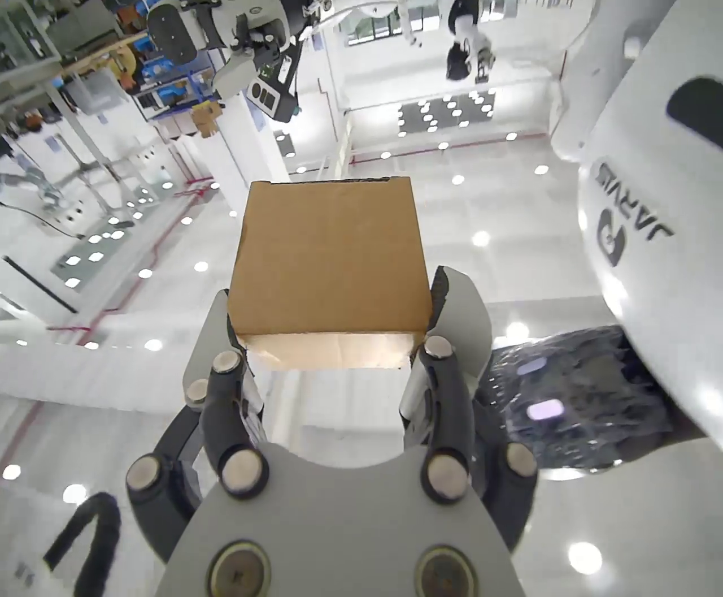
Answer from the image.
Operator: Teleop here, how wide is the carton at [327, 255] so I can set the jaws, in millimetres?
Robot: Roughly 76 mm
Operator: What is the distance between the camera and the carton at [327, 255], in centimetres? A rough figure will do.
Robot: Roughly 11 cm
